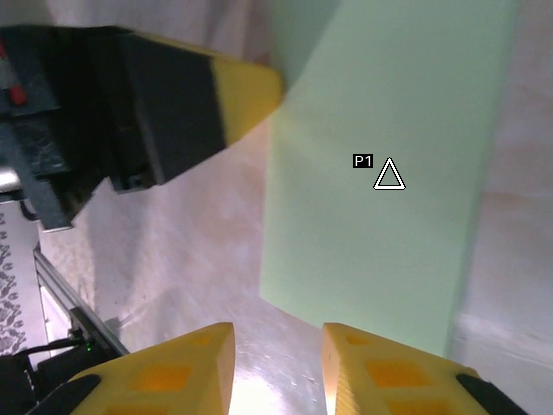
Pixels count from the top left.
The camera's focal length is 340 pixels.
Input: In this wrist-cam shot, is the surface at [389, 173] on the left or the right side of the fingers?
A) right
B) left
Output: A
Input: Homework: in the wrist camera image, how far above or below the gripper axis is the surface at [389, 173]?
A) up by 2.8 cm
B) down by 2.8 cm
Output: A
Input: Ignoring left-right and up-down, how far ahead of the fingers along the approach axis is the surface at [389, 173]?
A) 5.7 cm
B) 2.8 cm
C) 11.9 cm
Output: A
